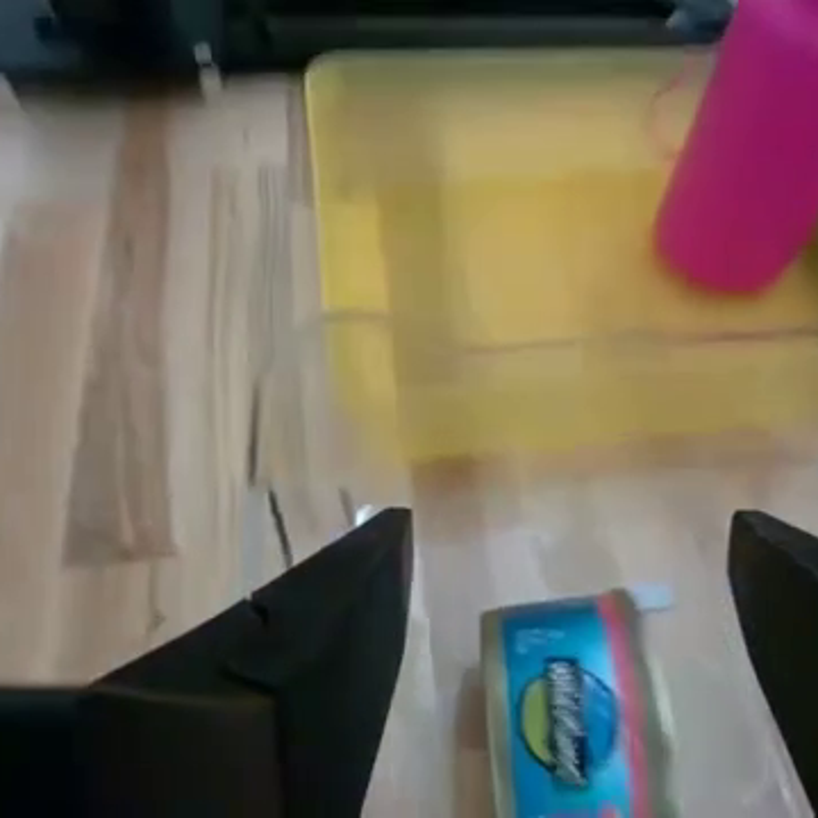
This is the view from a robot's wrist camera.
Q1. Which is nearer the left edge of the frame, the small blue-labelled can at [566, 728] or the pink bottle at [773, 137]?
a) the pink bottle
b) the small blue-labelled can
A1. b) the small blue-labelled can

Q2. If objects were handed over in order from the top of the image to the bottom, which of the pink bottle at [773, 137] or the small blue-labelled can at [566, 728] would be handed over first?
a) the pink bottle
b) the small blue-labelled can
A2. a) the pink bottle

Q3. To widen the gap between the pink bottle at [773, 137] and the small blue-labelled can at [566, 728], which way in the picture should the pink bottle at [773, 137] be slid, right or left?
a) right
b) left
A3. a) right

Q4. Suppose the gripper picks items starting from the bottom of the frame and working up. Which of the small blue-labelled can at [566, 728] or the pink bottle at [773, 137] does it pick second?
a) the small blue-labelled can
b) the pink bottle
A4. b) the pink bottle

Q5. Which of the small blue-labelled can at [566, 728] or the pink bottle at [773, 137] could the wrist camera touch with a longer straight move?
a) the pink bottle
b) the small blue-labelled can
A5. a) the pink bottle

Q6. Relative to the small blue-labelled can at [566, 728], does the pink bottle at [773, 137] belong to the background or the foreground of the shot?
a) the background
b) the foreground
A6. a) the background

